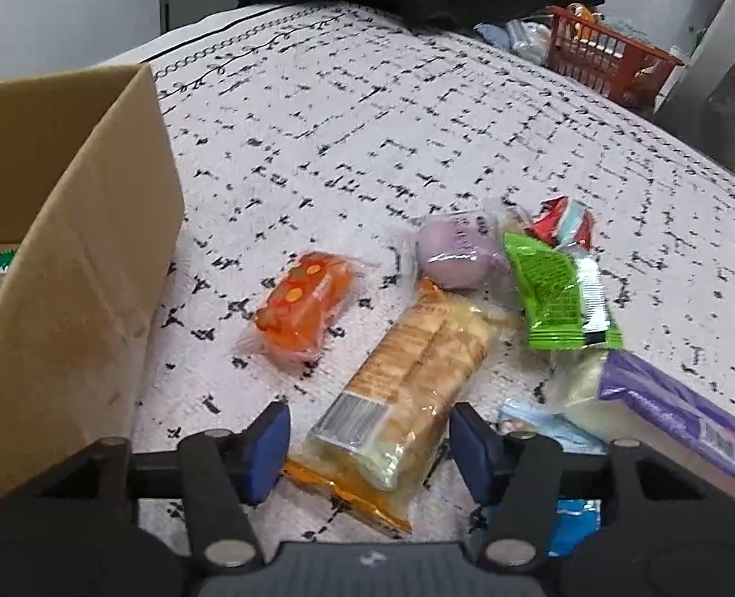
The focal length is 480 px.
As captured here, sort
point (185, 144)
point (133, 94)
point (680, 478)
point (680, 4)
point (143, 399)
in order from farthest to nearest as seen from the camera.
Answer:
point (680, 4) > point (185, 144) > point (143, 399) > point (133, 94) > point (680, 478)

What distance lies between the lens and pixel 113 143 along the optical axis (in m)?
0.127

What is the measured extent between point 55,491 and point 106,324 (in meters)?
0.066

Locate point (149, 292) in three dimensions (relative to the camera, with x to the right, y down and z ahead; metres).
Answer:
(-0.079, -0.002, 0.162)

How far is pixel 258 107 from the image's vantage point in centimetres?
30.2

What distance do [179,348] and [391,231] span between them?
0.119 meters

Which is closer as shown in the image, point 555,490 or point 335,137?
point 555,490

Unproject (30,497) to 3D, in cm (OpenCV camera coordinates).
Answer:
(-5.8, 3.4, 6.2)

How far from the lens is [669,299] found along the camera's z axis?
22.9 cm

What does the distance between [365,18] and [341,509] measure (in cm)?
46.4

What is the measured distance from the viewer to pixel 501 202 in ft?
0.883

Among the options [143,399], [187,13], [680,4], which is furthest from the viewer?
[187,13]

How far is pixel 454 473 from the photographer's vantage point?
0.157 m

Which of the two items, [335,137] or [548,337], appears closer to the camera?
[548,337]

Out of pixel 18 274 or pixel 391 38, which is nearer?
pixel 18 274

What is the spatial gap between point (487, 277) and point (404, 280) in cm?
3.8

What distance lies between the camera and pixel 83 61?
1.082m

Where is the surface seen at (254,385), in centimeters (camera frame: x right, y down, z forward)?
(-4.3, 3.3, 17.7)

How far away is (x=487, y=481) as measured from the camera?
0.097 metres

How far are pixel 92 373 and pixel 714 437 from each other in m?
0.209

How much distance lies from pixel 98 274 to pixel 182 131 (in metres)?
0.195

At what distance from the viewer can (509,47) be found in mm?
456

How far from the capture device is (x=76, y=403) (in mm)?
106
